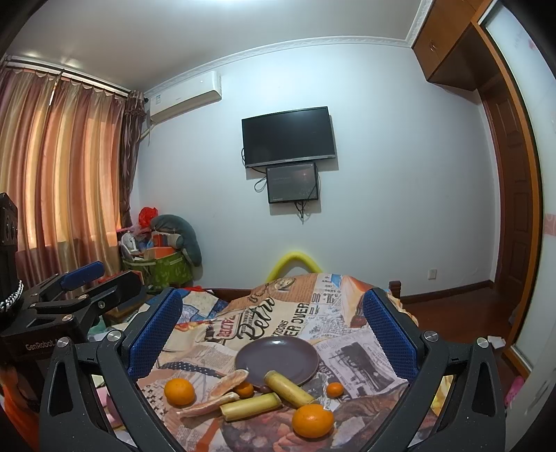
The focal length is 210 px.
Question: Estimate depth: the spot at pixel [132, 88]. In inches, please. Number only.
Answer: 67.0

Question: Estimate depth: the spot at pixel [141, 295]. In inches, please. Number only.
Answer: 43.8

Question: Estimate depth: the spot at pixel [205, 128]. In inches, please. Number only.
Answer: 71.4

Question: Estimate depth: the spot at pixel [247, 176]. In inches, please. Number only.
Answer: 69.9

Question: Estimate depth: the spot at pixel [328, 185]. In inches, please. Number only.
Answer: 64.1

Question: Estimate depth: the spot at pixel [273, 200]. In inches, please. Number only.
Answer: 65.7

